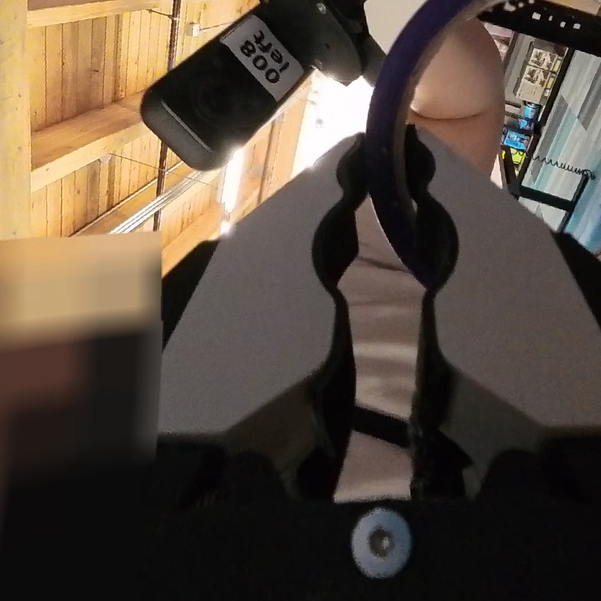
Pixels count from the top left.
d(the surface at (115,0), the surface at (272,44)) (cm): 313.7
the surface at (89,85) depth value (cm): 344.5
the surface at (115,0) distance from lens (cm): 278.8
distance the surface at (356,325) to the surface at (270,65) (cm): 21.8
the surface at (465,281) distance to camera (cm): 8.3
far object the surface at (272,44) vs the surface at (356,325): surface at (356,325)
the surface at (89,85) to the surface at (465,281) dist (cm): 390.6
